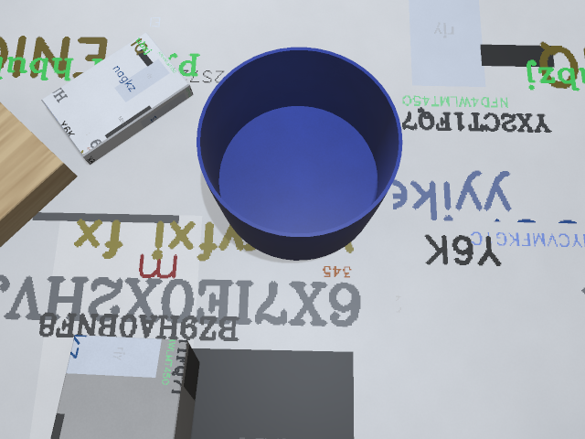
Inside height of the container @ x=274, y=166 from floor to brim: 2.1 inches
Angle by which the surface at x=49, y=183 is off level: 89°
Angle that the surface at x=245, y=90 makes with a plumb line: 2°
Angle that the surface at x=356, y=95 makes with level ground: 88°
